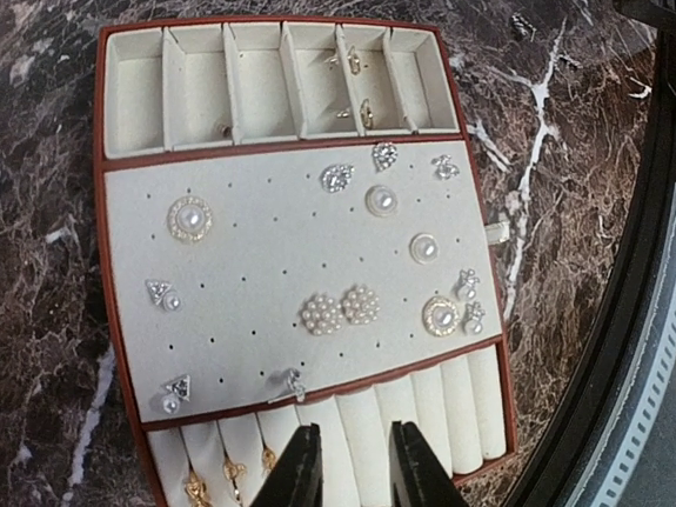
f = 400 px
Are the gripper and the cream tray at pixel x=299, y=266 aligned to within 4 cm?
yep
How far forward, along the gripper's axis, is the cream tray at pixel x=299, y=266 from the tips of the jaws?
approx. 0.060 m
